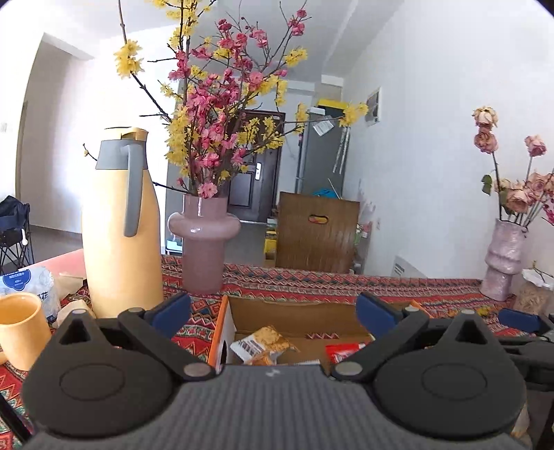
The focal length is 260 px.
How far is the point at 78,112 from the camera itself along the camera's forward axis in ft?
7.69

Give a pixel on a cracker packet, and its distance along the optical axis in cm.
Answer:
[263,344], 30.3 cm

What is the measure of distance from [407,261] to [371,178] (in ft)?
3.24

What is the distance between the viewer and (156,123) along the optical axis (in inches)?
96.49

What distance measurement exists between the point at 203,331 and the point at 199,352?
56 mm

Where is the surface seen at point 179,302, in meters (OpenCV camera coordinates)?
(-0.046, 0.035, 0.118)

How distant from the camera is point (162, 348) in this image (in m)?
0.07

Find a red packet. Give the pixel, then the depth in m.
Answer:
(343, 350), 0.336 m

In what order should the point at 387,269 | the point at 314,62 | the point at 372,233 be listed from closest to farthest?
the point at 387,269
the point at 372,233
the point at 314,62

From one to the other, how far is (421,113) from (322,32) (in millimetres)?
1713

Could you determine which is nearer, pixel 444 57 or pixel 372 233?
pixel 444 57

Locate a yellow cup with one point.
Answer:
[21,329]

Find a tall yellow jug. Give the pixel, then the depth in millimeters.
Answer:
(121, 228), 316 millimeters

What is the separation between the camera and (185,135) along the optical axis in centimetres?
34.2

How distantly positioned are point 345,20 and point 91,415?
9.349 ft

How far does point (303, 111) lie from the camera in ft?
1.52

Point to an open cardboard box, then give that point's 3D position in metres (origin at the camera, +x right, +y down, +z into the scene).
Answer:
(298, 313), at (0.038, 0.130, 0.392)

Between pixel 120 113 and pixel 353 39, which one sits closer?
pixel 353 39

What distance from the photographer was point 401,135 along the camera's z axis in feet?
5.21

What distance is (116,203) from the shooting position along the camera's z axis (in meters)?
0.31

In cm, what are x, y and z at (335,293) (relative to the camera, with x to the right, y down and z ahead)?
(14.5, 14.7, 58.9)

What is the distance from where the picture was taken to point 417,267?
1302 millimetres
